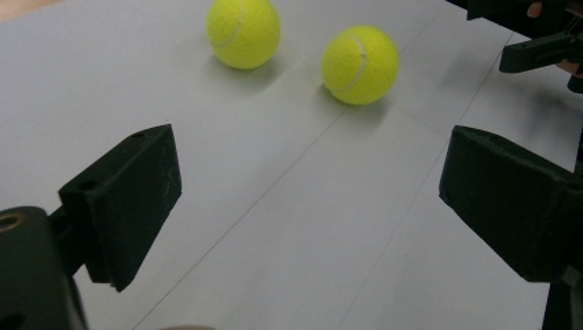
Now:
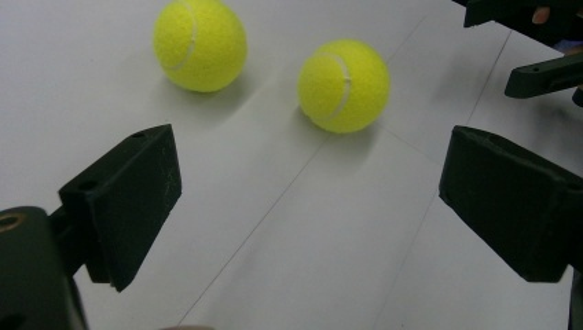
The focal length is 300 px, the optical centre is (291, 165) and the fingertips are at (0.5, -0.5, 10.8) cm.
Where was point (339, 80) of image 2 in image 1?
[356, 54]
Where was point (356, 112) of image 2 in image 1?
[370, 82]
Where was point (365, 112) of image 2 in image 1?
[377, 83]
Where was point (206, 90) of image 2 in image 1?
[246, 67]
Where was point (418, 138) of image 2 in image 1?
[424, 115]
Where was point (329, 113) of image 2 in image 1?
[347, 83]
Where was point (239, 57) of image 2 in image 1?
[274, 38]
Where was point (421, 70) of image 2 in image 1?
[429, 62]
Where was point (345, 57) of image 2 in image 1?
[362, 37]
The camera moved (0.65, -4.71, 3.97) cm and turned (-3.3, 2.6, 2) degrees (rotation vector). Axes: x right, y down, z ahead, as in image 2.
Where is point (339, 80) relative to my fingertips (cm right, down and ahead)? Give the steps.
Same point in image 1: (356, 54)
Lens distortion: small
With the camera's turn undone = (356, 54) rotated by (3.3, -2.6, -2) degrees = (339, 33)
Shift in y = 33 - 80 = -47 px
Pixels from centre = 33 - 165 = -132 px
Depth = (focal length * move down - pixels from centre * move ahead) / shift = (300 * (-4.71) - (-132) * 3.97) / (-47) = (-1413 - (-524.04)) / (-47) = -888.96 / (-47) = 18.9 cm
Right of the camera = (x - centre x) * depth / focal length = (339 - 291) * 18.9 / 300 = 3.0 cm
Down from the camera = (y - centre y) * depth / focal length = (80 - 165) * 18.9 / 300 = -5.4 cm
Offset = (right, down, depth) - fingertips = (3.0, -5.4, 18.9) - (0.5, -0.5, 10.8) = (2.5, -4.9, 8.1) cm
Is that point where the fingertips would close? no
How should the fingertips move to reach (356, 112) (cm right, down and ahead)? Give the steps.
Same point in image 1: (370, 82)
Lens distortion: small
With the camera's turn undone = (370, 82) rotated by (3.3, -2.6, -2) degrees = (354, 62)
Shift in y = 62 - 112 = -50 px
Pixels from centre = 62 - 165 = -103 px
Depth = (focal length * move down - pixels from centre * move ahead) / shift = (300 * (-4.71) - (-103) * 3.97) / (-50) = (-1413 - (-408.91)) / (-50) = -1004.09 / (-50) = 20.1 cm
Right of the camera = (x - centre x) * depth / focal length = (356 - 291) * 20.1 / 300 = 4.4 cm
Down from the camera = (y - centre y) * depth / focal length = (112 - 165) * 20.1 / 300 = -3.6 cm
Offset = (right, down, depth) - fingertips = (4.4, -3.6, 20.1) - (0.5, -0.5, 10.8) = (3.9, -3.1, 9.3) cm
Is that point where the fingertips would close? no
